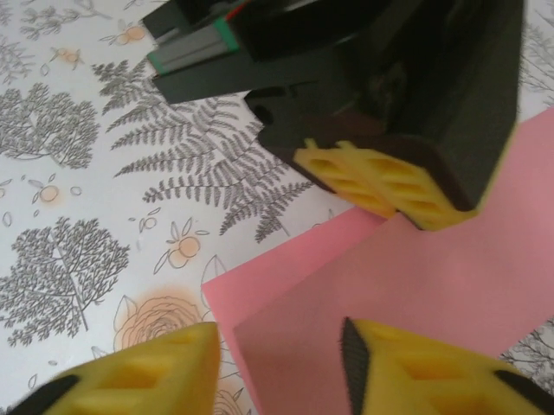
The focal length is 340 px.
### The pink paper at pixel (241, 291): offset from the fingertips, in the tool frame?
0.7 in to the left, 1.3 in down, 2.3 in forward

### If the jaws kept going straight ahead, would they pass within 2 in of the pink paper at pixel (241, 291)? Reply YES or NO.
YES

